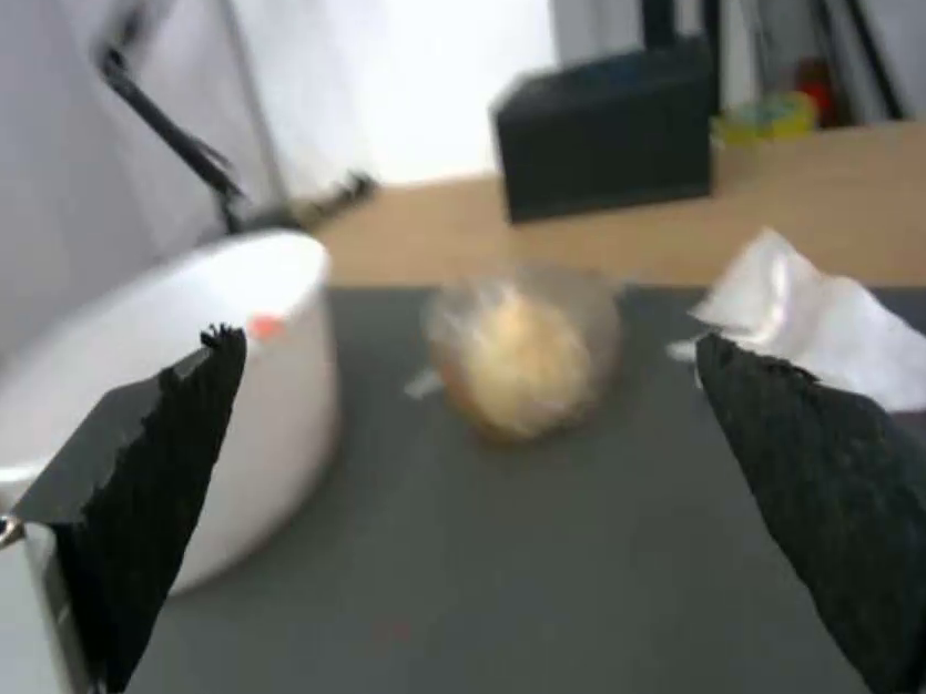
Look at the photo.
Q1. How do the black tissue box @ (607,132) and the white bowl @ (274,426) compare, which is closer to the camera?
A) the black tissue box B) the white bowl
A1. B) the white bowl

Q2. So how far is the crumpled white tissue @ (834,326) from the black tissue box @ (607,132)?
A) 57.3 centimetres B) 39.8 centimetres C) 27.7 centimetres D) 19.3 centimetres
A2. C) 27.7 centimetres

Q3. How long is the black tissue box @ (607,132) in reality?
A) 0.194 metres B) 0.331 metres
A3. A) 0.194 metres

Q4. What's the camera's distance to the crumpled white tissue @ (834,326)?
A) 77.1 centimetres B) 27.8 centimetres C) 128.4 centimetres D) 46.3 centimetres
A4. B) 27.8 centimetres

